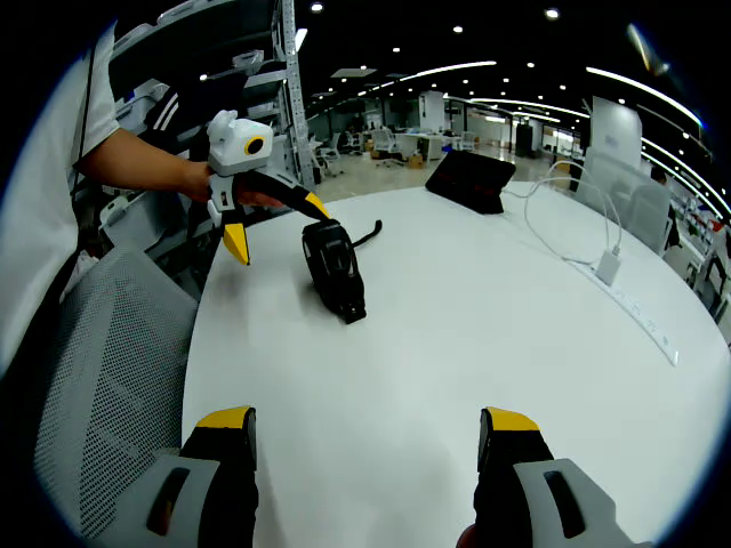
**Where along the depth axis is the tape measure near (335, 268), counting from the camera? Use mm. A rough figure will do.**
233mm.

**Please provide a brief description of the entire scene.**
A person at the left holds a hand-held gripper close to a dark elongated object, while the jaws of another gripper appear at the bottom of the view. Farther back are a black angular item and a white strip with a plug and cable. Desks, chairs and bright ceiling lights fill the background.

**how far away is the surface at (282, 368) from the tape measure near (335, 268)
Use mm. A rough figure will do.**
About 109mm, straight-line.

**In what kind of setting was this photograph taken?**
It was taken in a large, open indoor workspace with desks and chairs.

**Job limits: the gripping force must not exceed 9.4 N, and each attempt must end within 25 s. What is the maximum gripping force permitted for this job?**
9.4 N

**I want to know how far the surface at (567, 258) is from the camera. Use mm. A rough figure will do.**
I'd say 314mm.

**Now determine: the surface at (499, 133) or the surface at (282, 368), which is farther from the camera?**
The surface at (499, 133), I'd say.

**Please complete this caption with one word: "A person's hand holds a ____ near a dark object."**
Gripper

